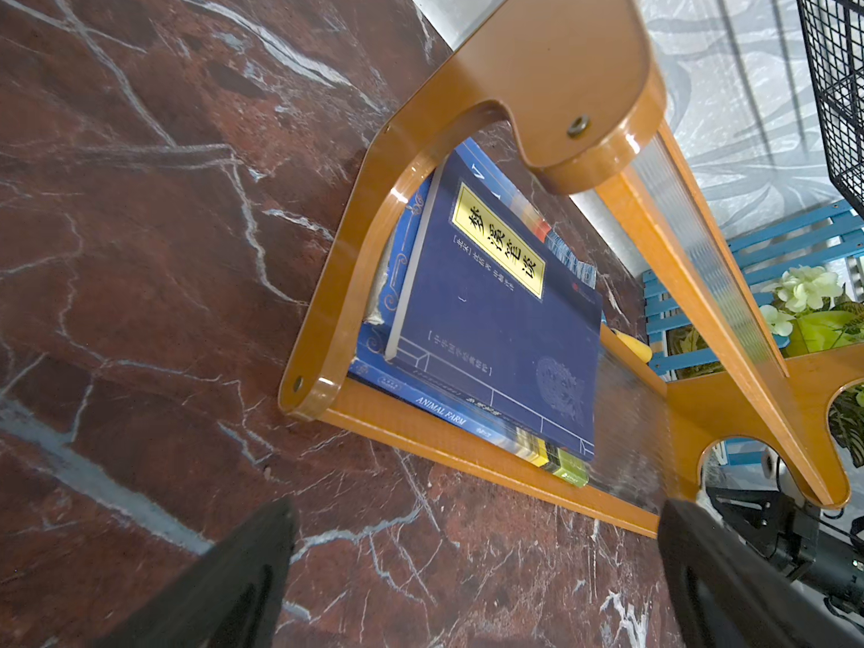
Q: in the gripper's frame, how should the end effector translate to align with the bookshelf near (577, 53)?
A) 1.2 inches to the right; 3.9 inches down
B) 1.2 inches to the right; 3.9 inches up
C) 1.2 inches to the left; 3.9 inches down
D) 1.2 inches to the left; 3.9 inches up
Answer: B
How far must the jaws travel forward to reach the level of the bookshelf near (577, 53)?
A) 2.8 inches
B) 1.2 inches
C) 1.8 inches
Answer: A
